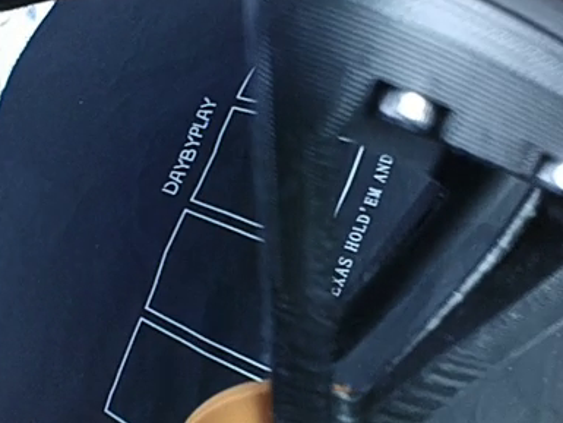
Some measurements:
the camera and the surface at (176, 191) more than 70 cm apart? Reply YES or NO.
NO

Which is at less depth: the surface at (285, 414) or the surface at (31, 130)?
The surface at (285, 414)

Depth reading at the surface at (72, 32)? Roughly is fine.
About 41 cm

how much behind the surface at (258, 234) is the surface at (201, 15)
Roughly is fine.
About 6 cm

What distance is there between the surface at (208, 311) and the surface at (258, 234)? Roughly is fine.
About 6 cm

